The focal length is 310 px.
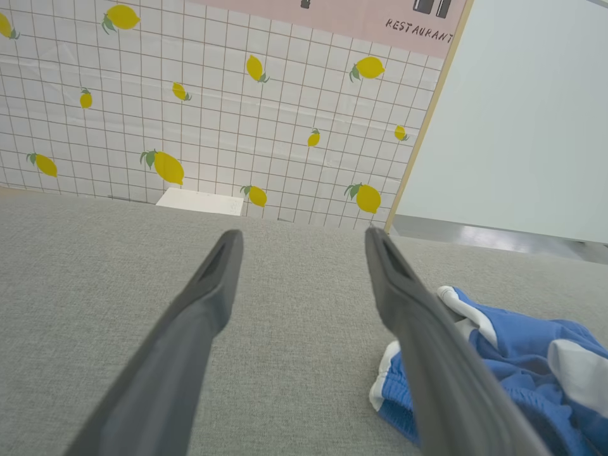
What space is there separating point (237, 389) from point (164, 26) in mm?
785

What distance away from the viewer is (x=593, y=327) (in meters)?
0.343

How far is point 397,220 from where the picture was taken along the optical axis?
1198 millimetres

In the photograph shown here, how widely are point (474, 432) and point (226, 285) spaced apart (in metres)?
0.063

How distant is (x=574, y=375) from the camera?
0.661 feet

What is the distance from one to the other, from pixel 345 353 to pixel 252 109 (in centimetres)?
69.6

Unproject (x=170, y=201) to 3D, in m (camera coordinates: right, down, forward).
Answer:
(-0.367, -0.075, 0.823)

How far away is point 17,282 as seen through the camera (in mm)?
239

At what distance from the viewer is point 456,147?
105.8cm

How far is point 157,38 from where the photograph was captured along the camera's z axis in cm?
67.7

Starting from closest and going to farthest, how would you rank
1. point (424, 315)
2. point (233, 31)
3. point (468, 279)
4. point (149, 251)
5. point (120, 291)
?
point (424, 315)
point (120, 291)
point (149, 251)
point (468, 279)
point (233, 31)

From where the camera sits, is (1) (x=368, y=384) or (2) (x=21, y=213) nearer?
(1) (x=368, y=384)

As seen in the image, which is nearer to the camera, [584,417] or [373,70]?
[584,417]

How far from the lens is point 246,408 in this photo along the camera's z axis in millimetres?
193

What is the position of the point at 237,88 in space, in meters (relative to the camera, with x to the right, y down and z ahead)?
(-0.169, -0.350, 0.753)

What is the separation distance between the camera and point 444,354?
0.211ft

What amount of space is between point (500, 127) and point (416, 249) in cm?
86.8

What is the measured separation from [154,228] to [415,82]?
2.421 feet

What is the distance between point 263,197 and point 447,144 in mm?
647

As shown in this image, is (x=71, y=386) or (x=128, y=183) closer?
(x=71, y=386)

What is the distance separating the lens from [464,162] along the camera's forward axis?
1.089 m

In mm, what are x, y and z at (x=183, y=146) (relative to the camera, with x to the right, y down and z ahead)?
(-328, -223, 816)

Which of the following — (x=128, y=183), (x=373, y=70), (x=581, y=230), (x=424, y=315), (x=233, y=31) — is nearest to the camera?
(x=424, y=315)
